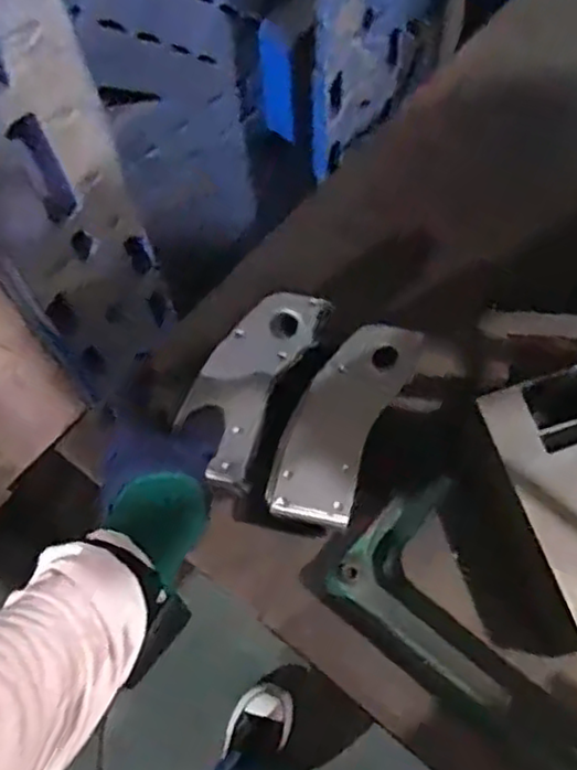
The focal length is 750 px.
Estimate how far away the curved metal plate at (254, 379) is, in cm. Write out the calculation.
Endpoints: (301, 294), (209, 481)
Real size ≈ 16.9 cm
Apparent size = √((301 - 209)² + (481 - 294)²) = 208 px
Depth = focal length × real size / apparent size = 750 × 16.9 / 208 = 60.9 cm
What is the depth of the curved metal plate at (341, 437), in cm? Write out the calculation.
Endpoints: (381, 324), (293, 521)
Real size ≈ 17.4 cm
Apparent size = √((381 - 293)² + (521 - 324)²) = 216 px
Depth = focal length × real size / apparent size = 750 × 17.4 / 216 = 60.4 cm
